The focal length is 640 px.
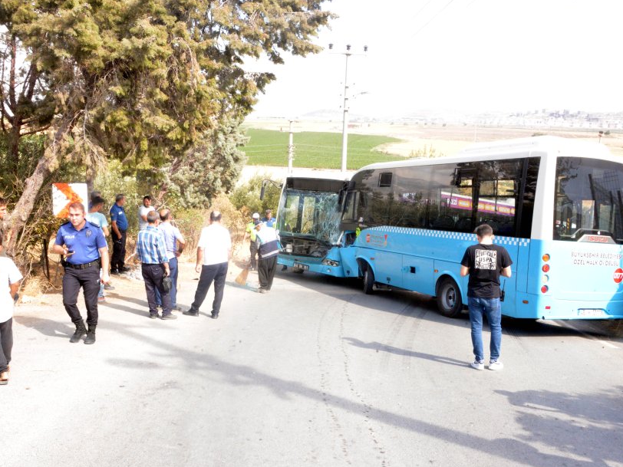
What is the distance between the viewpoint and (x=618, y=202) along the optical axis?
34.6ft

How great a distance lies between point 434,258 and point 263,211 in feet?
50.5

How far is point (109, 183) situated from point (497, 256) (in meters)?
15.5

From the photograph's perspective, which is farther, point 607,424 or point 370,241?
point 370,241

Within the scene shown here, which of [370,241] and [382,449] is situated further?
[370,241]

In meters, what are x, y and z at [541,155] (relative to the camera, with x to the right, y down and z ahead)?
(3.67, -1.25, 10.16)

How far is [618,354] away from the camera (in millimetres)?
9296

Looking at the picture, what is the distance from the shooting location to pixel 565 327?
39.1 ft

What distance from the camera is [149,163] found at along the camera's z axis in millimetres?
12783

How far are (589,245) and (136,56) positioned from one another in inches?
327

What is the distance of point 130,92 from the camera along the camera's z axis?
12.0 m

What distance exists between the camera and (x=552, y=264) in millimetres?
9965

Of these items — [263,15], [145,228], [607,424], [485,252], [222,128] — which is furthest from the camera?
[222,128]

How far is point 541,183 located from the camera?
10.1 meters

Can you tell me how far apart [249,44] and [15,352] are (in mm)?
8896

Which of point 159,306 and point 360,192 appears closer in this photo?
point 159,306

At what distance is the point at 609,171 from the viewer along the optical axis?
10501mm

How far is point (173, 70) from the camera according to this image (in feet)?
39.6

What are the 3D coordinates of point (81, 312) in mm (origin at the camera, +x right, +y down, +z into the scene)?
(-3750, 1290, 10344)

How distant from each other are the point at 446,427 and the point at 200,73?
29.4 ft

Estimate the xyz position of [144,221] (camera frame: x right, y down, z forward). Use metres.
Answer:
(-3.62, -0.25, 13.78)

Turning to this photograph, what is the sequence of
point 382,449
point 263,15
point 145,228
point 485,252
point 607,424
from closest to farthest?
point 382,449
point 607,424
point 485,252
point 145,228
point 263,15

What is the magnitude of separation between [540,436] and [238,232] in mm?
19450
